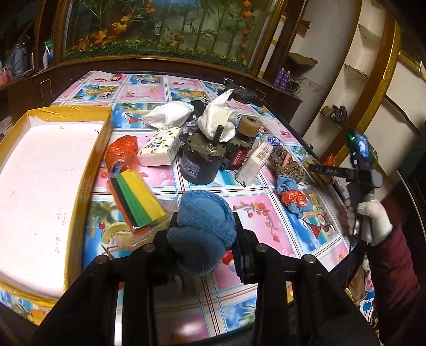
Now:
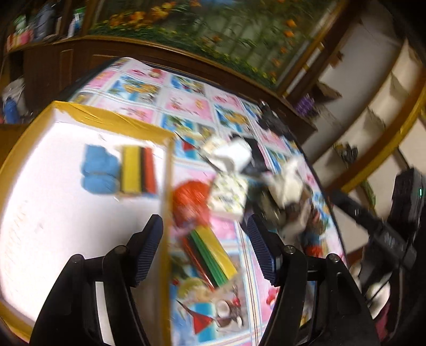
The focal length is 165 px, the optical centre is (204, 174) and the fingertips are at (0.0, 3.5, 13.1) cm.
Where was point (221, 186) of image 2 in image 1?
[153, 137]
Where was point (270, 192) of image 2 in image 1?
[200, 129]
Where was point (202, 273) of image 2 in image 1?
[123, 213]
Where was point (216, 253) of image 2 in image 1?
[141, 195]
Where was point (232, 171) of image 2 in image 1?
[165, 124]
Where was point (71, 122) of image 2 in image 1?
[41, 123]
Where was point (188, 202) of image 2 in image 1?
[114, 152]
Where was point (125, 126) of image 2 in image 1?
[77, 113]
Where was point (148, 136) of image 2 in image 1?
[94, 117]
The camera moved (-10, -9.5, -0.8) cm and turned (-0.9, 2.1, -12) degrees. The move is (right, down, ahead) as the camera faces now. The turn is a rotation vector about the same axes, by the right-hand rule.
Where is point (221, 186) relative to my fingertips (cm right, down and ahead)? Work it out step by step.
Match in image 1: (153, 137)
Lens distortion: small
With the camera's turn undone = (153, 137) rotated by (0.9, -2.1, 12) degrees = (155, 123)
Disparity in x = 155 - 221 = -66 px
Pixels from centre = 155 - 204 = -49 px
Depth = (focal length × move right - pixels from centre × move ahead) / disparity = (165 × (-10) - (-49) × (-0.8)) / (-66) = (-1650 - 39.2) / (-66) = -1689.2 / (-66) = 25.6 cm
Right of the camera = (x - centre x) × depth / focal length = (221 - 204) × 25.6 / 165 = 2.6 cm
Down from the camera = (y - centre y) × depth / focal length = (186 - 174) × 25.6 / 165 = 1.9 cm
From the fingertips = (right, down, depth) - fingertips = (2.6, 1.9, 25.6) - (0.0, 3.5, 13.1) = (2.6, -1.6, 12.5) cm
Would closing now pinch that exact spot? no
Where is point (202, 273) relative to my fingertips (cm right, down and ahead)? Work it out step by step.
Match in image 1: (123, 213)
Lens distortion: too large to triangulate
Estimated depth ≈ 16.8 cm
Right of the camera ≈ -0.3 cm
Down from the camera ≈ 11.6 cm
From the fingertips = (right, down, depth) - fingertips = (-0.3, 11.6, 16.8) - (0.0, 3.5, 13.1) = (-0.3, 8.1, 3.7) cm
Would closing now pinch that exact spot? no
